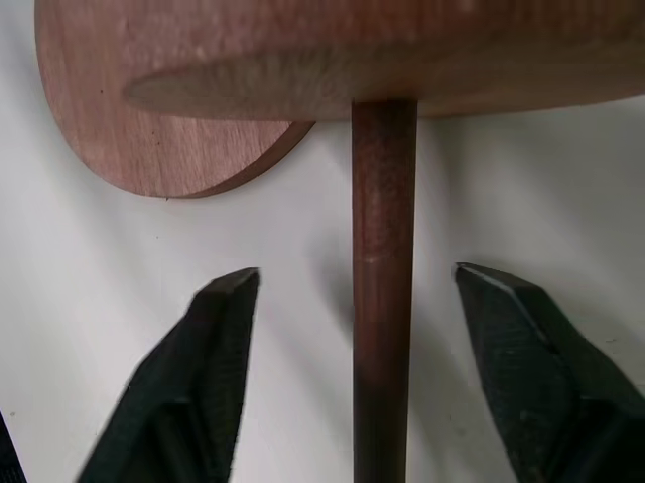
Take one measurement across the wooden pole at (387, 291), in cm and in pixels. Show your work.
Real size ≈ 1.2 cm
Edge pixels: (354, 291), (411, 291)
Size in pixels = 411 - 354 = 57 px
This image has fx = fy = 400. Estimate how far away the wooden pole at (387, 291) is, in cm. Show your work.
Depth = focal length × real size / size in pixels = 400 × 1.2 / 57 = 8.4 cm
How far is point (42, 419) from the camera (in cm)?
19.3
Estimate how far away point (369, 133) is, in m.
0.074
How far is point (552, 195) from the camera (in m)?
0.101
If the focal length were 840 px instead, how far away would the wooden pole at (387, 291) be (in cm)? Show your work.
Depth = focal length × real size / size in pixels = 840 × 1.2 / 57 = 17.7 cm
